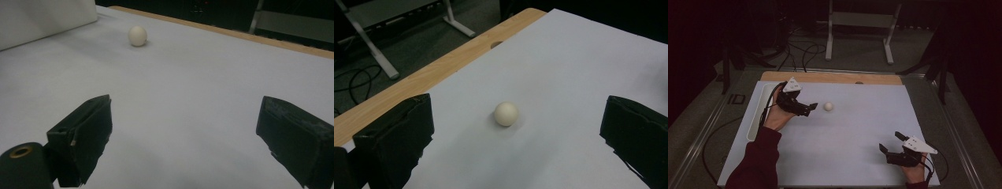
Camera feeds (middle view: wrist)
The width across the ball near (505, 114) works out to 4.2 cm.
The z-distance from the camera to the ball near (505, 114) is 27.1 cm.
